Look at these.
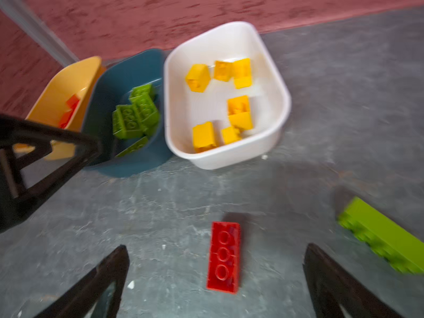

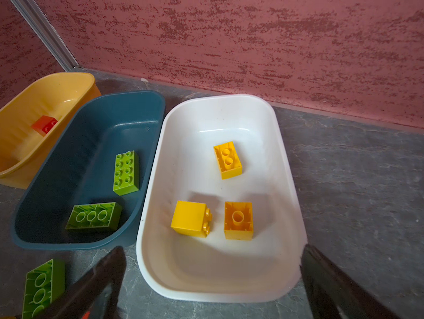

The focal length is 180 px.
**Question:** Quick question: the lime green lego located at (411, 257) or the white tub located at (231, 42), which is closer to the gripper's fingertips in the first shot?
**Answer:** the lime green lego

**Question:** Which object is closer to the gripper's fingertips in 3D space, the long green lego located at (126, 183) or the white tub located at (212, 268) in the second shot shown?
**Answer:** the white tub

